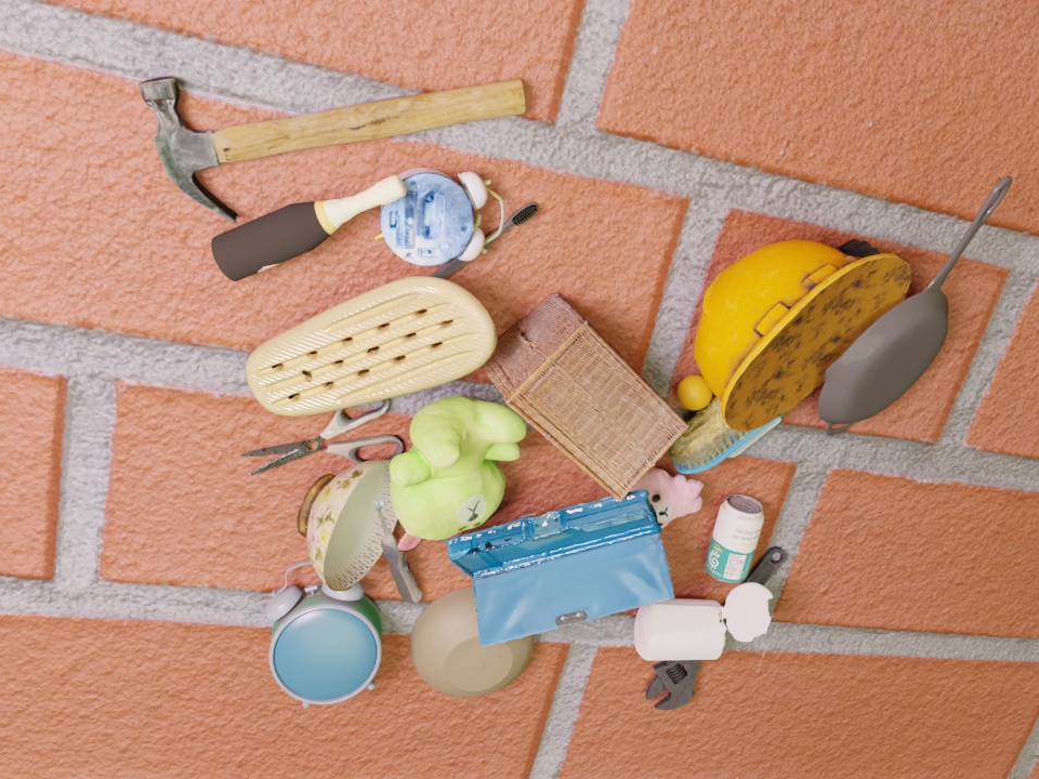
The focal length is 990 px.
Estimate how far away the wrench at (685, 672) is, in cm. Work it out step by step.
Opposite edges: (787, 555), (646, 699)
True size parallel to the image plane ≈ 26.3 cm
Size in pixels = √((787 - 646)² + (699 - 555)²) = 202 px
Distance = focal length · true size / size in pixels = 990 · 26.3 / 202 = 128.9 cm
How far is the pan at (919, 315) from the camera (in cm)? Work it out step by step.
Opposite edges: (1011, 183), (820, 393)
True size parallel to the image plane ≈ 31.3 cm
Size in pixels = √((1011 - 820)² + (393 - 183)²) = 284 px
Distance = focal length · true size / size in pixels = 990 · 31.3 / 284 = 109.1 cm
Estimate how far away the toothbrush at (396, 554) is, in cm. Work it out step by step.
Opposite edges: (375, 503), (413, 603)
True size parallel to the image plane ≈ 11.7 cm
Size in pixels = √((413 - 375)² + (603 - 503)²) = 107 px
Distance = focal length · true size / size in pixels = 990 · 11.7 / 107 = 108.3 cm
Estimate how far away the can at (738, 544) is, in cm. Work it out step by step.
Opposite edges: (747, 495), (722, 581)
True size parallel to the image plane ≈ 11.0 cm
Size in pixels = √((747 - 722)² + (581 - 495)²) = 90 px
Distance = focal length · true size / size in pixels = 990 · 11.0 / 90 = 121.0 cm
